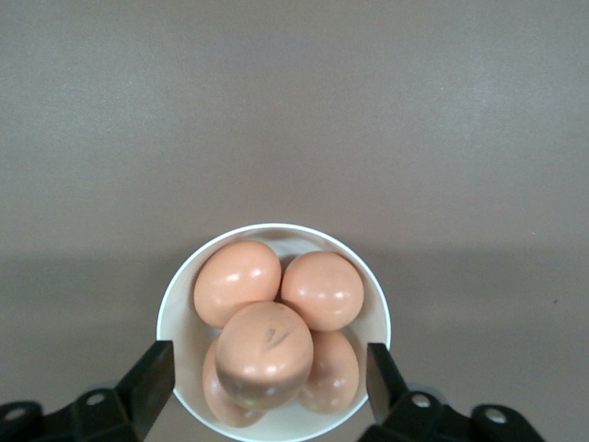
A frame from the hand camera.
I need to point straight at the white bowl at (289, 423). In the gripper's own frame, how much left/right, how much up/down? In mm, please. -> right 7 and down 52
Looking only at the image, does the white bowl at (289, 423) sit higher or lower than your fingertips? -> lower
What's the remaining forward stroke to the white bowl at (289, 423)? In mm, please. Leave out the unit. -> 22
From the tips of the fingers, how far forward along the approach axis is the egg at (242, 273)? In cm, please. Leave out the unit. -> 2.0
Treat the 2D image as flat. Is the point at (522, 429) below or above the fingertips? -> below
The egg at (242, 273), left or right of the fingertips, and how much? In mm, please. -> left 16
